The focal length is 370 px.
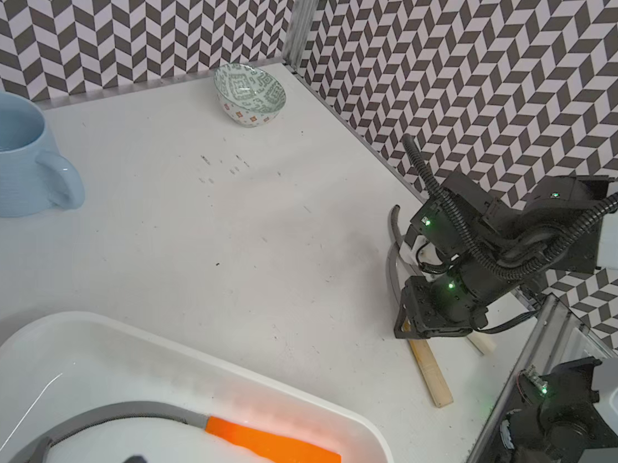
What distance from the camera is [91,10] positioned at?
0.53m

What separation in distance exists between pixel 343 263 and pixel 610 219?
12.80 inches

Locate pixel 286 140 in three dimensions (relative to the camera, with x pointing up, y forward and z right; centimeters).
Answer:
(14.8, 67.0, -3.6)

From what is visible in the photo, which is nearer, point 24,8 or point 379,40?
point 24,8

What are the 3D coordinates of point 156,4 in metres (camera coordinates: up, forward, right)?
(0.322, 0.588, -0.230)

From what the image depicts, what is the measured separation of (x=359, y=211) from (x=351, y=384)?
27.6cm

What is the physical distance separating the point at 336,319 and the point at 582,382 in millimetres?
274

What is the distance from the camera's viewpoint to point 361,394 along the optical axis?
44.7 centimetres

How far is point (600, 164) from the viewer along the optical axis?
58.1cm

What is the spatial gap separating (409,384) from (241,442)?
22.8 centimetres

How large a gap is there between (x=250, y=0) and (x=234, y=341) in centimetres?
58.7

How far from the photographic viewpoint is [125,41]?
58.7 centimetres

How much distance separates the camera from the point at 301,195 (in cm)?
60.2

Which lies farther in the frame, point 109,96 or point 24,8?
point 109,96

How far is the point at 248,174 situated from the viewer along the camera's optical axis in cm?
58.6

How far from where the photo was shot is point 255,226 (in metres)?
0.54

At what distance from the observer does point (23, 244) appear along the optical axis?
40.5 centimetres

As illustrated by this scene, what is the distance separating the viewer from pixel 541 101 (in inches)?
23.63

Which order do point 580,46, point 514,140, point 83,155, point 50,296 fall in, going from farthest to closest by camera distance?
point 514,140
point 580,46
point 83,155
point 50,296

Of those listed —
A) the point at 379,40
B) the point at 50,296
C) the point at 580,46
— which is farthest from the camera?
the point at 379,40

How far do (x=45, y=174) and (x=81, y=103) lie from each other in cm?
18.6

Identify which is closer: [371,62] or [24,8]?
[24,8]

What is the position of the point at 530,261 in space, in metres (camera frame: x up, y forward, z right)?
(-0.026, 0.332, 0.199)
